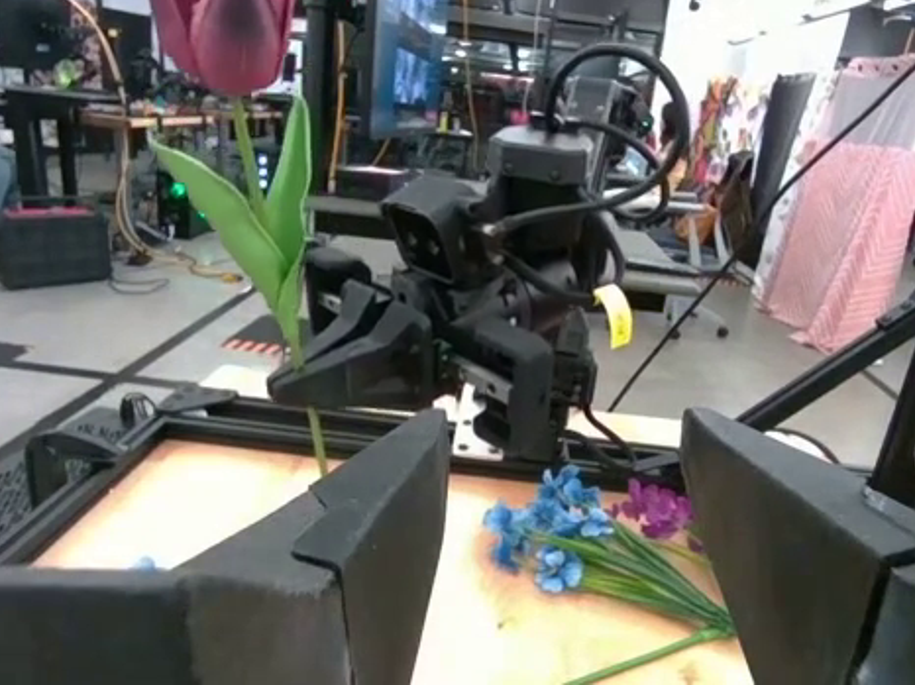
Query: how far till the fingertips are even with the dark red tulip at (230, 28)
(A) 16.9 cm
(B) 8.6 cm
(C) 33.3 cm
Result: (A)
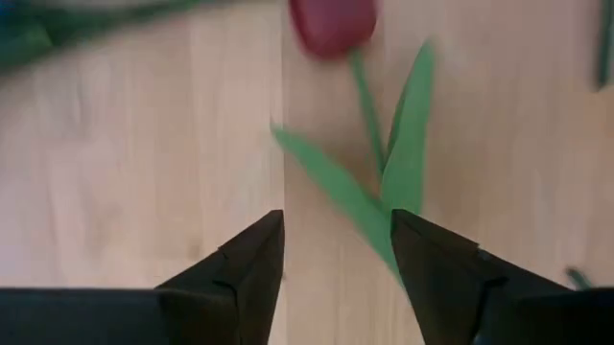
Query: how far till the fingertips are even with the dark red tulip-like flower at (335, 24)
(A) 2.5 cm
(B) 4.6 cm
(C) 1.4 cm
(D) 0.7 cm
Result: (B)
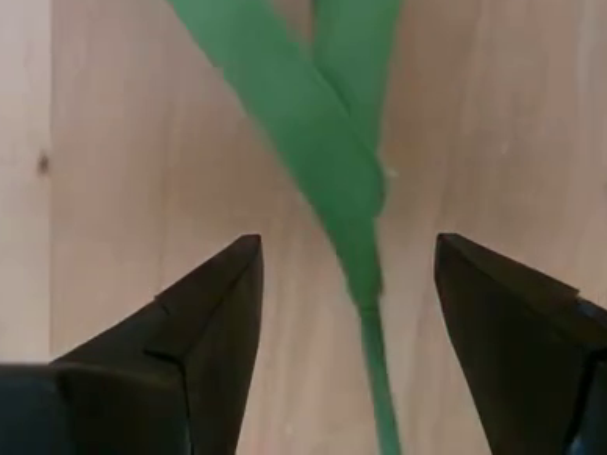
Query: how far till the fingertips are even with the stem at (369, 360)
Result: 0.7 cm.
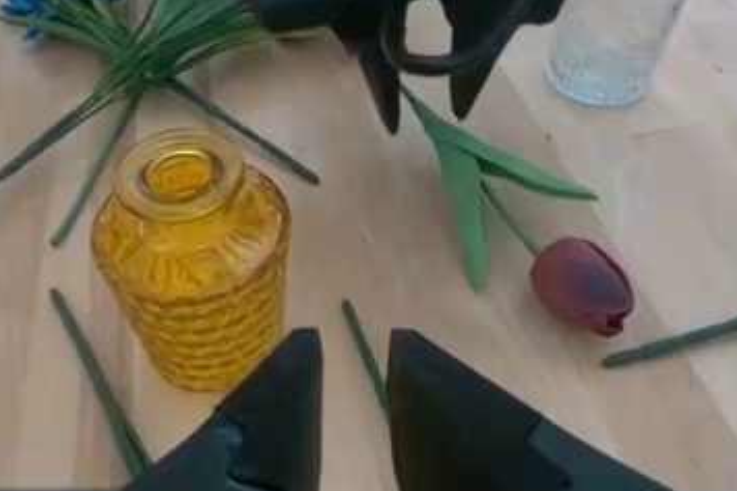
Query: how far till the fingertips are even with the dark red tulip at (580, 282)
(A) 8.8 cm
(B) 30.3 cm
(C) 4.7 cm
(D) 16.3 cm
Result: (D)
